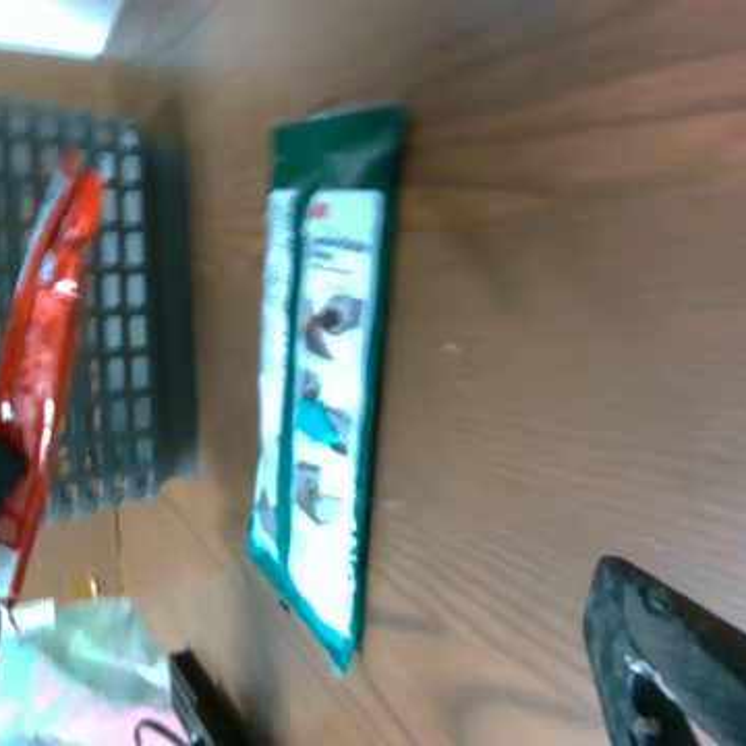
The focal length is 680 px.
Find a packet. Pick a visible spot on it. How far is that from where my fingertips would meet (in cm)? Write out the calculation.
Where the fingertips would meet: pixel (282, 617), depth ≈ 9.5 cm
Packet: pixel (334, 148), depth ≈ 34.9 cm
Ahead = object depth - fingertip depth = 34.9 - 9.5 = 25.4 cm
Right of the fingertips ≈ 2.7 cm
Down from the fingertips ≈ -15.0 cm
Distance = √(ahead² + right² + down²) = √(25.4² + 2.7² + (-15.0)²) = 29.6 cm
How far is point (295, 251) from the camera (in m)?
0.385
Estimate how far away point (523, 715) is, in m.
0.262
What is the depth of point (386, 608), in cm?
35.0
